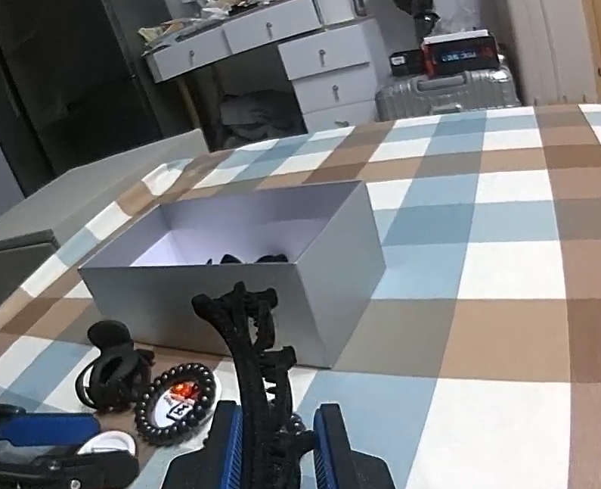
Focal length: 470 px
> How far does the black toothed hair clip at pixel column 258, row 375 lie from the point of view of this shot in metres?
0.129
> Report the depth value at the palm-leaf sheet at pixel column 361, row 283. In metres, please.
Can't see any palm-leaf sheet.
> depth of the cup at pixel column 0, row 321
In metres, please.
Cup not found.
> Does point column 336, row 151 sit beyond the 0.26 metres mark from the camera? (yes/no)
Yes.
